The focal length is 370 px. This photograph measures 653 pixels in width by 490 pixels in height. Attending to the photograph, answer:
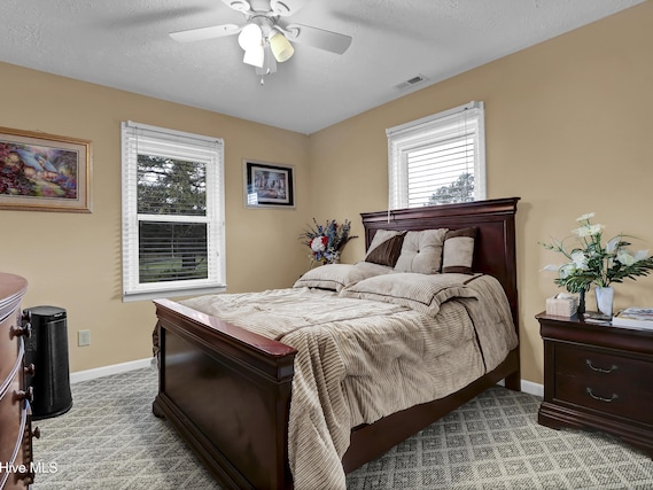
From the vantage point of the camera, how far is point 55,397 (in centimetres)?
253

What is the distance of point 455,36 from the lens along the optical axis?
2.65m

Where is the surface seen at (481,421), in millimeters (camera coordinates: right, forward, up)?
(973, 2367, -1112)

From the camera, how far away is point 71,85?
3123 mm

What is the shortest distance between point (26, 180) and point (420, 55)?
325 centimetres

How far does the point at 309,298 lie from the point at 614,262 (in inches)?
74.9

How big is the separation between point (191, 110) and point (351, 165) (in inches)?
70.6

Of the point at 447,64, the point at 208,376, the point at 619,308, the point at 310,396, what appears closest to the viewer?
the point at 310,396

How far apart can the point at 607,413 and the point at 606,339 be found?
16.4 inches

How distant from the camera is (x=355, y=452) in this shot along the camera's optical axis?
1.62 metres

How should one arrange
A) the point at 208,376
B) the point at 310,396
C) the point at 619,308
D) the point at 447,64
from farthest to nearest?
the point at 447,64 > the point at 619,308 > the point at 208,376 > the point at 310,396

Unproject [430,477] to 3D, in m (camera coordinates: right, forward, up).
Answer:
(0.50, 1.82, -1.13)

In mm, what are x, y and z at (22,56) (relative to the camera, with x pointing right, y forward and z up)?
(-2290, 2771, 1416)

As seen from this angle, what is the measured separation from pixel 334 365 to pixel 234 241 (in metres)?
2.84

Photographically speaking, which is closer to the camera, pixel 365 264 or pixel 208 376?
pixel 208 376

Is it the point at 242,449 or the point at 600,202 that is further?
the point at 600,202

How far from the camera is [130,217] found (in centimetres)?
344

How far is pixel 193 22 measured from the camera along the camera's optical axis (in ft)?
8.00

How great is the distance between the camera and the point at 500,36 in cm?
266

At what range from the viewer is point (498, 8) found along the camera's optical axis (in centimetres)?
236

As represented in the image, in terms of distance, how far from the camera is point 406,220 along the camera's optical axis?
11.7 ft

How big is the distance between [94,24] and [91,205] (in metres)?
1.46

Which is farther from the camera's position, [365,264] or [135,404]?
[365,264]
